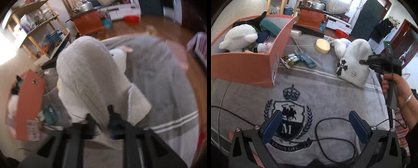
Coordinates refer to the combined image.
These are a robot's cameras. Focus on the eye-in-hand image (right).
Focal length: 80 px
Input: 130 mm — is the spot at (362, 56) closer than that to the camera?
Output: No
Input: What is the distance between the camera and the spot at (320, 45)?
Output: 342 mm
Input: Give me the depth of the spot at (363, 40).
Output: 236 mm
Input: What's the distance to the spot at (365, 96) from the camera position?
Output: 302 mm
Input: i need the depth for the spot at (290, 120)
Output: 192 mm
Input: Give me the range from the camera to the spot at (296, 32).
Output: 357 mm
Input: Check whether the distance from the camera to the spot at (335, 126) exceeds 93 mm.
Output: Yes
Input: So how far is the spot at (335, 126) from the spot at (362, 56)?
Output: 277 mm
